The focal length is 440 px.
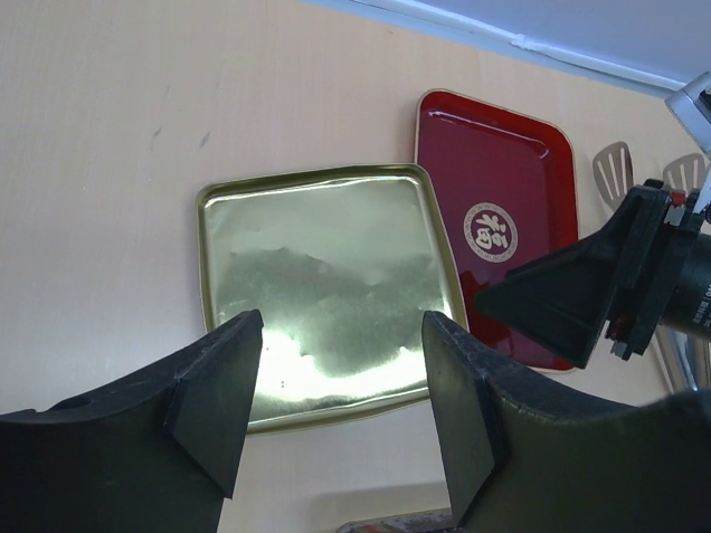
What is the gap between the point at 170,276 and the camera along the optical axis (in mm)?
297

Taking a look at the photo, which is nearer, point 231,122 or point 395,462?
point 395,462

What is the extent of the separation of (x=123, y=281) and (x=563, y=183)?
39.0 centimetres

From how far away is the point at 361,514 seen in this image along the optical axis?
0.294m

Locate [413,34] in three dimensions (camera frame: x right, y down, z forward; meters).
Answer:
(0.056, -0.227, 0.427)

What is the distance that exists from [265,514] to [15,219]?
0.247m

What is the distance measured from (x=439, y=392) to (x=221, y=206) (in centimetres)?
24.9

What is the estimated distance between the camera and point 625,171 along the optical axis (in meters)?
0.418

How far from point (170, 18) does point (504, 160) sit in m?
0.313

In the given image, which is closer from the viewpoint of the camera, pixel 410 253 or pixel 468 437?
pixel 468 437

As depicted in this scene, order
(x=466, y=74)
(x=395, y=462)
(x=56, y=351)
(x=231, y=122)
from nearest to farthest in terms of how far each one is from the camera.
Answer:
(x=56, y=351), (x=395, y=462), (x=231, y=122), (x=466, y=74)

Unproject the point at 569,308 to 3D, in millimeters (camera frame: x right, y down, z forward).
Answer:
(123, 24, 249)

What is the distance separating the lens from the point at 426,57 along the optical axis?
424mm

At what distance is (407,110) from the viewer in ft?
1.307

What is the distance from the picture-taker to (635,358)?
1.317 ft

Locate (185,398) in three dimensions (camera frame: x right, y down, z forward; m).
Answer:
(-0.032, 0.025, 0.083)

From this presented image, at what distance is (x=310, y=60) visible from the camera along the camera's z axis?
1.248 ft

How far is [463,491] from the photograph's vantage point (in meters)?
0.092

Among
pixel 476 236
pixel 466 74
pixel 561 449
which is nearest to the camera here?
pixel 561 449

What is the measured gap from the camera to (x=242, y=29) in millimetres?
368

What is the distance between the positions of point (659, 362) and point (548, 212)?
0.177 metres

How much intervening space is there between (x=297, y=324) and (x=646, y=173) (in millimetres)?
422

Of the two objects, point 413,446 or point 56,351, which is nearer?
point 56,351
